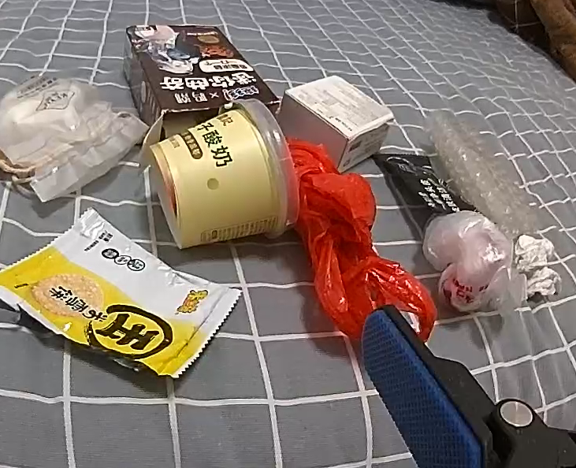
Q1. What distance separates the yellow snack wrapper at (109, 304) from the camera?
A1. 23.5 centimetres.

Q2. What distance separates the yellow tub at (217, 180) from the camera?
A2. 25.8 centimetres.

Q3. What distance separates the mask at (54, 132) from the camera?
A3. 28.6 centimetres.

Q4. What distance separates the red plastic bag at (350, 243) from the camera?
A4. 27.0 centimetres.

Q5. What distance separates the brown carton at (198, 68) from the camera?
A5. 35.9 centimetres.

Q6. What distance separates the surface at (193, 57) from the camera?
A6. 37.1 centimetres.

